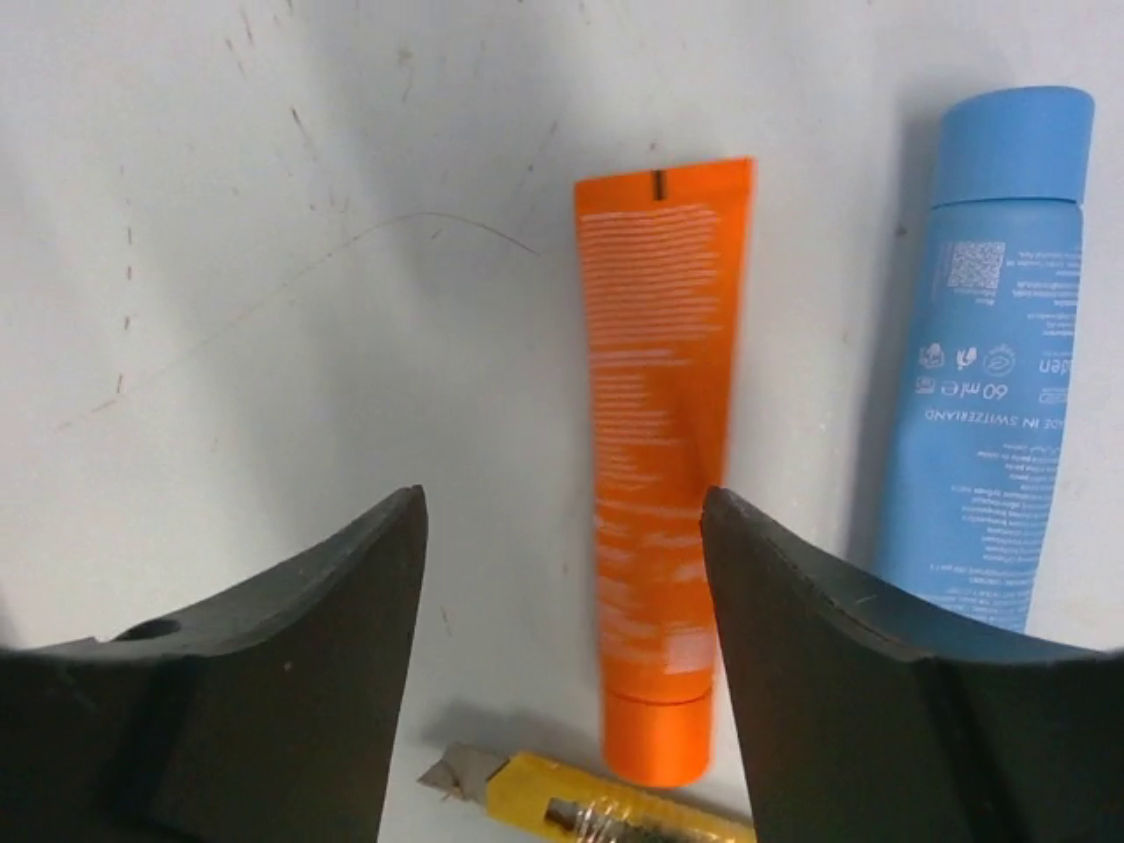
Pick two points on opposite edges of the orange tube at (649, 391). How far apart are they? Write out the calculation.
Physical span ≈ 15.5 cm
Edge pixels: (621, 776), (666, 170)
Span in the image = √((666 − 621)² + (776 − 170)²) = 608 px
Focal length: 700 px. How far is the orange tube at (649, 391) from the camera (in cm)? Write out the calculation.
Distance from the camera = focal length × physical span ÷ span in the image = 700 × 15.5 ÷ 608 = 17.8 cm
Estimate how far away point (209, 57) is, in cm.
21.0
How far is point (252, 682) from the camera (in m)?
0.070
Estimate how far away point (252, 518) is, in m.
0.217
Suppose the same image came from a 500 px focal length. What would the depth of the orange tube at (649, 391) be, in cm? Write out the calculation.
Distance from the camera = focal length × physical span ÷ span in the image = 500 × 15.5 ÷ 608 = 12.7 cm
